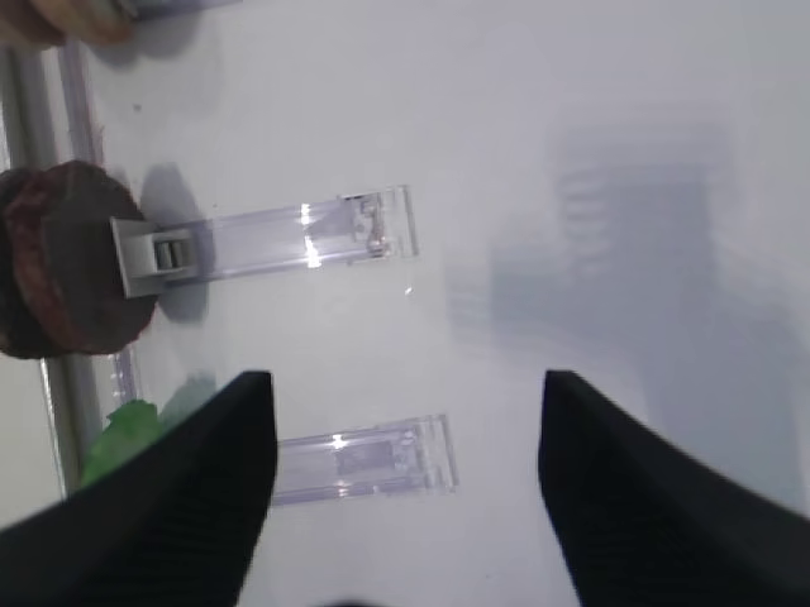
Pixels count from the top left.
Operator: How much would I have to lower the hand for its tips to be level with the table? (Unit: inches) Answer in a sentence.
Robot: I'd estimate 8.0 inches.
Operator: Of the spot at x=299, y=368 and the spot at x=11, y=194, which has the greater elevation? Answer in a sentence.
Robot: The spot at x=11, y=194 is higher.
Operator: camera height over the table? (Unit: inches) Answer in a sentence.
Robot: The camera is at 12.8 inches.
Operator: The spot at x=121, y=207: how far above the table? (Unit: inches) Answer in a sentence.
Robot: It's 1.4 inches up.
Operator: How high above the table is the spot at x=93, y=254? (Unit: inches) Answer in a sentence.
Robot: Its height is 2.5 inches.
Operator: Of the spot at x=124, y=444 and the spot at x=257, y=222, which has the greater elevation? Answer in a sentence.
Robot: The spot at x=124, y=444 is higher.
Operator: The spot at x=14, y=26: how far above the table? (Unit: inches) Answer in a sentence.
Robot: Its height is 2.8 inches.
